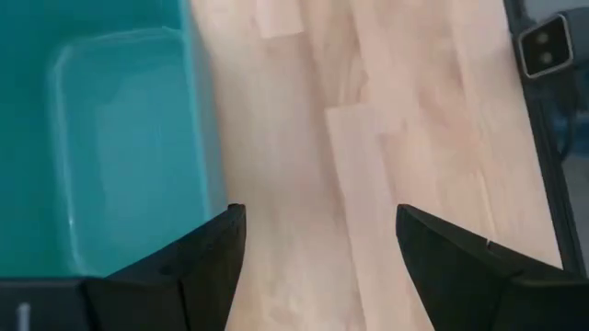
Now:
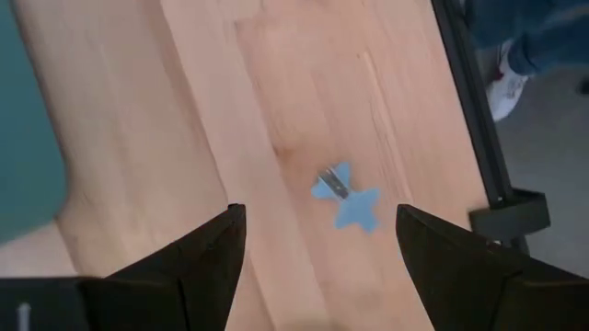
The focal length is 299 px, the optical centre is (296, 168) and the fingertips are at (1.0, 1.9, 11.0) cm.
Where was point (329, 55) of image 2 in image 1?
[451, 170]
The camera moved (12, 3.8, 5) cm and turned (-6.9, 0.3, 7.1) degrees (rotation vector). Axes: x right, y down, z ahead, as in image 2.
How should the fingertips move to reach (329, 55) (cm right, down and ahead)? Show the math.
Match in image 1: (451, 170)
Lens distortion: small
Without the rotation = (451, 170) rotated by (6.9, -0.3, -7.1) degrees = (447, 115)
Parallax in x = 447 - 329 = 118 px
Pixels from centre = 447 - 296 = 151 px
Depth = (focal length * move right - pixels from centre * move ahead) / parallax = (299 * 12 - 151 * 5) / 118 = (3588 - 755) / 118 = 2833 / 118 = 24.0 cm
Right of the camera = (x - centre x) * depth / focal length = (329 - 296) * 24.0 / 299 = 2.6 cm
Down from the camera = (y - centre y) * depth / focal length = (55 - 168) * 24.0 / 299 = -9.1 cm
From the fingertips = (right, down, depth) - fingertips = (2.6, -9.1, 24.0) - (1.0, 1.9, 11.0) = (1.6, -11.0, 13.0) cm
Would the fingertips close on that exact spot? no
